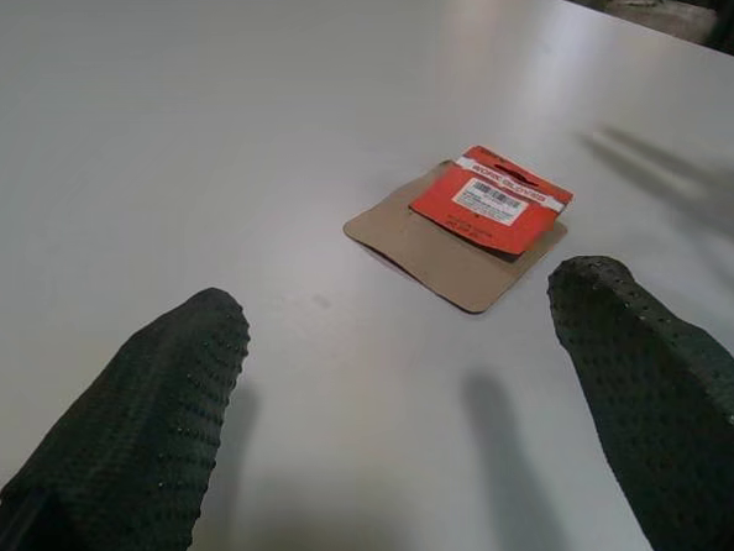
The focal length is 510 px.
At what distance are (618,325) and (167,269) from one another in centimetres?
13.8

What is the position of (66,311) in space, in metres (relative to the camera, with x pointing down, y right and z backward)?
(0.011, -0.091, -0.149)

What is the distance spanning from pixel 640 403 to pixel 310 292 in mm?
114

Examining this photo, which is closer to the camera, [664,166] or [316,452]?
[316,452]

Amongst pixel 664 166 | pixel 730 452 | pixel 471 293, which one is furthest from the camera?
pixel 664 166

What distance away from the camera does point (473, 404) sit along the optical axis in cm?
14.5

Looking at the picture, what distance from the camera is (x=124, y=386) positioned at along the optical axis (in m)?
0.064

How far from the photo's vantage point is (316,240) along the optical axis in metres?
0.191

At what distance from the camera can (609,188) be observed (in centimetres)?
25.0

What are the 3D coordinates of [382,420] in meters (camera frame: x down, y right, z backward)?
(0.040, 0.004, -0.137)

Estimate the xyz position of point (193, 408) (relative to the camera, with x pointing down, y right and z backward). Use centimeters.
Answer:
(1.9, -2.4, -7.0)

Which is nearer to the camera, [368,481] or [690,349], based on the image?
[690,349]

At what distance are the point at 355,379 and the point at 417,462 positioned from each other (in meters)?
0.029

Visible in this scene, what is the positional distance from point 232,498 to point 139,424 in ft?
0.236

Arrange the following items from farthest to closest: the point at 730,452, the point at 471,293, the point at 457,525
the point at 471,293
the point at 457,525
the point at 730,452

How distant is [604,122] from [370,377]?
0.251 m

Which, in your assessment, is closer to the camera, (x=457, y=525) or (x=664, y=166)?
(x=457, y=525)

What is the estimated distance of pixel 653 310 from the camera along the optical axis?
0.248 ft

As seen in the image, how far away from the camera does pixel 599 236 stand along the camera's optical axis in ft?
0.718

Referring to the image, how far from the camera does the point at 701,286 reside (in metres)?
0.201

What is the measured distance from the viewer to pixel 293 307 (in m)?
0.163

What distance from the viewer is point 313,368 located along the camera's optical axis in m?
0.146
